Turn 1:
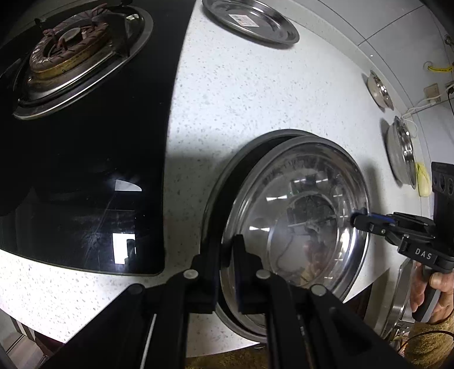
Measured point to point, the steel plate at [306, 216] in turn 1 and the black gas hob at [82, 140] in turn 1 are 0.193 metres apart.
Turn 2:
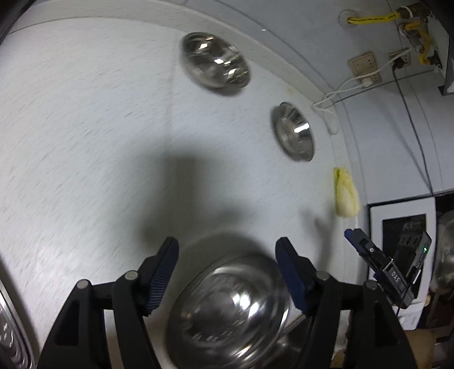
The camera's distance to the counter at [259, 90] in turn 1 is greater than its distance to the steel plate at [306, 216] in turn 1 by 0.030 metres.
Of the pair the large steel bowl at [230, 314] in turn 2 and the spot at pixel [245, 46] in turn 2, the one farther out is the spot at pixel [245, 46] in turn 2.
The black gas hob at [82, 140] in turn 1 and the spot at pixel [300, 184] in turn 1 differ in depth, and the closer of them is the black gas hob at [82, 140] in turn 1.
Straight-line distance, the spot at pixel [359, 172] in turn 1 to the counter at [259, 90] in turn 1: 0.136 metres.
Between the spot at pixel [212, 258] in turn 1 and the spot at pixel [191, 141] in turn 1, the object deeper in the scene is the spot at pixel [191, 141] in turn 1.
